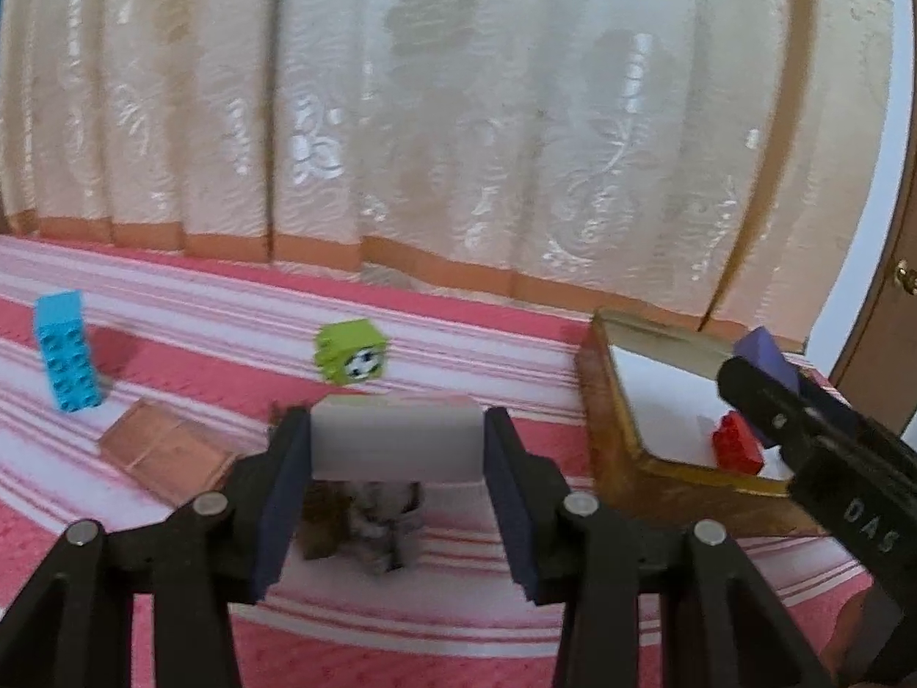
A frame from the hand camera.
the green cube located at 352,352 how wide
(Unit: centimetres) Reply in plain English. To grasp the green cube located at 352,352, the gripper must open about 5.1 centimetres.
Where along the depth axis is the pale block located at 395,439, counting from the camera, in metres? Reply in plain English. Relative to the camera, the pale block located at 395,439 sits at a depth of 0.112 metres.
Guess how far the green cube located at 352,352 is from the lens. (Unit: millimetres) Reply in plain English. The camera sees the green cube located at 352,352 at a depth of 294 millimetres.
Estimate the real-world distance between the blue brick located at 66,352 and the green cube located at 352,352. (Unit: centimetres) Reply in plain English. In the real scene, the blue brick located at 66,352 and the green cube located at 352,352 are separated by 18.3 centimetres, point to point.
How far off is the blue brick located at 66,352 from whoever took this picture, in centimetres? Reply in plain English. Relative to the camera, the blue brick located at 66,352 sits at a depth of 20.6 centimetres.
